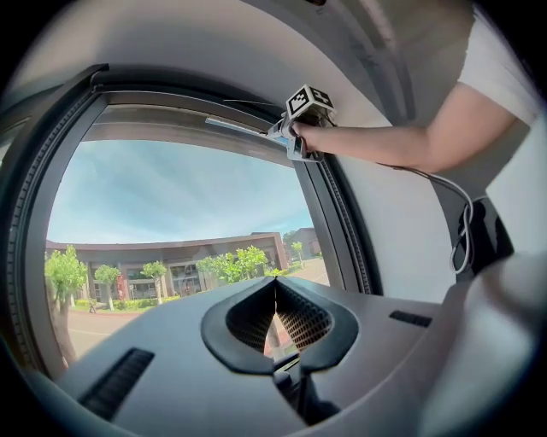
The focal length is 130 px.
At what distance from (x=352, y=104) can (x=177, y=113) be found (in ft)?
2.31

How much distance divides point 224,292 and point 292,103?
350 mm

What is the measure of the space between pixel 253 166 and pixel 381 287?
67.1 cm

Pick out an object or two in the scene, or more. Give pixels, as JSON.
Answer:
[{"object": "blade", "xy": [239, 128]}]

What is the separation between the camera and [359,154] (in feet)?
0.74

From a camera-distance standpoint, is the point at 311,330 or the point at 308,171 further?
the point at 308,171

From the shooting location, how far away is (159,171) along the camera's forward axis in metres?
0.30

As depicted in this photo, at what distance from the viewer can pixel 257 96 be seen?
1.154 ft

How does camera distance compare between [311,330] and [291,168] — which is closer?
[311,330]

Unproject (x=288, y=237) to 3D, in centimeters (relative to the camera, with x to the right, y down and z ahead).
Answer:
(5.7, 8.8, 48.3)

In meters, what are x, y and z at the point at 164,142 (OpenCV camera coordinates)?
(-0.366, -0.245, 0.322)

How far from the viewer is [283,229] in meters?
0.48

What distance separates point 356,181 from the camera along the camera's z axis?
1.434 ft

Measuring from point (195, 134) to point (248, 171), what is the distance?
0.781ft

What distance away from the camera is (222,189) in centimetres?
40.3

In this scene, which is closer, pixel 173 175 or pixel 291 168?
pixel 173 175

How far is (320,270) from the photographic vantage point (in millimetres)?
520

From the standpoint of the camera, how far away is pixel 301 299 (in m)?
0.07
